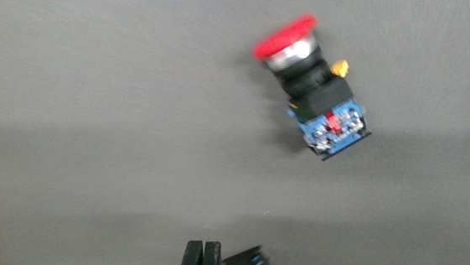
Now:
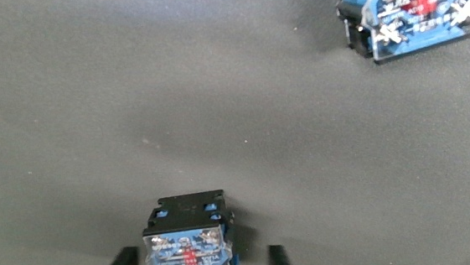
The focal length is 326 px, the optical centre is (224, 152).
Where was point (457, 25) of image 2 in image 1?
[356, 133]
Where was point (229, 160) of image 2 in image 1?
[259, 227]
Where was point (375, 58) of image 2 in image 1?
[321, 158]
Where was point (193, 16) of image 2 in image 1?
[217, 152]
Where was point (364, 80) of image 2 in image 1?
[326, 161]
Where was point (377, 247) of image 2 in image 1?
[377, 262]
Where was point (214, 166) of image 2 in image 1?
[252, 233]
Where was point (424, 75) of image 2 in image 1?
[361, 148]
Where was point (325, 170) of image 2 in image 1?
[322, 219]
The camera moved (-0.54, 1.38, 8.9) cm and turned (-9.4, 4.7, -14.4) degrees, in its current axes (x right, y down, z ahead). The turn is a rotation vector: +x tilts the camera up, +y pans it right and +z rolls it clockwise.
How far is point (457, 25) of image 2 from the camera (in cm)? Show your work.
Match in image 1: (356, 133)
Lens distortion: small
With the camera's turn undone = (356, 133) rotated by (9.4, -4.7, 14.4) degrees = (335, 110)
Parallax in x = 335 - 457 = -122 px
Pixels from centre = 335 - 224 = 111 px
Depth = (focal length · move right - pixels from centre · move ahead) / parallax = (326 · (-0.54) - 111 · 8.9) / (-122) = (-176.04 - 987.9) / (-122) = -1163.94 / (-122) = 9.5 cm
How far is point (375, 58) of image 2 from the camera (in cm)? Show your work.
Match in image 1: (321, 158)
Lens distortion: small
With the camera's turn undone = (321, 158) rotated by (9.4, -4.7, 14.4) degrees = (295, 126)
Parallax in x = 295 - 375 = -80 px
Pixels from centre = 295 - 224 = 71 px
Depth = (focal length · move right - pixels from centre · move ahead) / parallax = (326 · (-0.54) - 71 · 8.9) / (-80) = (-176.04 - 631.9) / (-80) = -807.94 / (-80) = 10.1 cm
